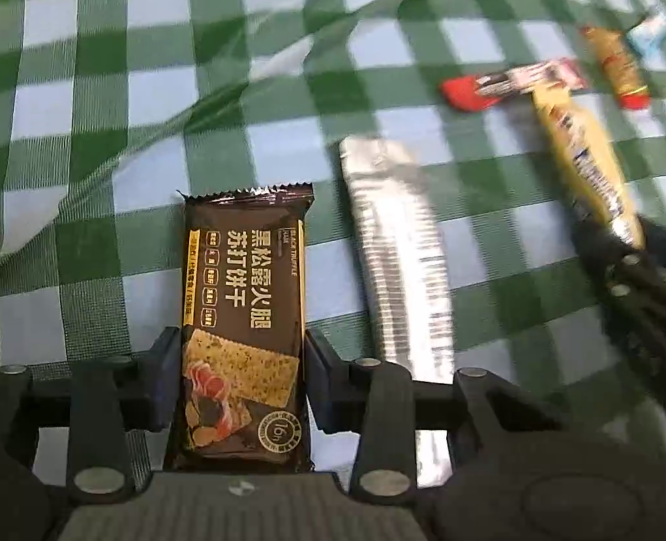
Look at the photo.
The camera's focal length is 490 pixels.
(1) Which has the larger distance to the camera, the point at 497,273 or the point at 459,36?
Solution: point at 459,36
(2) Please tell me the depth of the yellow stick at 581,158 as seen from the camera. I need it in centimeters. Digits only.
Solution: 21.0
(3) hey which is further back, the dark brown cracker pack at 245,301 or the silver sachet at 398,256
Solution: silver sachet
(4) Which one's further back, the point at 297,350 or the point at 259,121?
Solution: point at 259,121
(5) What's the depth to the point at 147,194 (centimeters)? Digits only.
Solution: 18.7
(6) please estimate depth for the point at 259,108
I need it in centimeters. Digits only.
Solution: 20.6
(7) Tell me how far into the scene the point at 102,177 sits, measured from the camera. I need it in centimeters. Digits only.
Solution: 18.4
